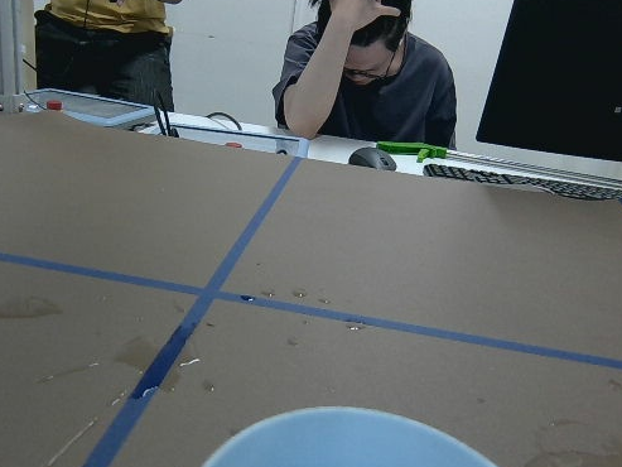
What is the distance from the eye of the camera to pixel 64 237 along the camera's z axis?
1.406 feet

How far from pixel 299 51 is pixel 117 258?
3.448ft

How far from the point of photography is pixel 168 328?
0.332m

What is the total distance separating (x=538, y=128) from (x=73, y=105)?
0.939 meters

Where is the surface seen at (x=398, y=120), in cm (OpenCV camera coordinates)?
(20.8, -27.0, 140.4)

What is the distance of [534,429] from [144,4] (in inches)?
73.43

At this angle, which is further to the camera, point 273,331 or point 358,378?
point 273,331

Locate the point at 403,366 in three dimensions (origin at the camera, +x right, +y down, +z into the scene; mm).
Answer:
(52, 75, 328)

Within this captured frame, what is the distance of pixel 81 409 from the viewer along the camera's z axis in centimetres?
26.0

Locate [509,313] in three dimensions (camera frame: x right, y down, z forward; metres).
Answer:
(0.138, 0.056, 0.408)

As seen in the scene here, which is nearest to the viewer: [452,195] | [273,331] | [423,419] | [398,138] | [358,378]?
[423,419]

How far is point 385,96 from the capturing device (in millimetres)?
1382

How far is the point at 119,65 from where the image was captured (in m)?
1.790

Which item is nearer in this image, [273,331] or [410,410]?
[410,410]

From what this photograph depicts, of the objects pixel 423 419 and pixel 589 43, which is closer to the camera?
pixel 423 419

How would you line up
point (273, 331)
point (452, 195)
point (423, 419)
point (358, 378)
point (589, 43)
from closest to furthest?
1. point (423, 419)
2. point (358, 378)
3. point (273, 331)
4. point (452, 195)
5. point (589, 43)

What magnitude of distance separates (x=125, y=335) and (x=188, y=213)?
0.203 meters

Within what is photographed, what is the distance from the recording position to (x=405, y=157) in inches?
51.35

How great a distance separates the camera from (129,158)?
645 millimetres

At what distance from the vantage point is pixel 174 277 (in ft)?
1.291

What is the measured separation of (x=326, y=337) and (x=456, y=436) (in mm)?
97

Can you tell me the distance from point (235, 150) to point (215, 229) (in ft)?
0.889

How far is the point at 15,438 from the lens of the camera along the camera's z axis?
23.8 centimetres
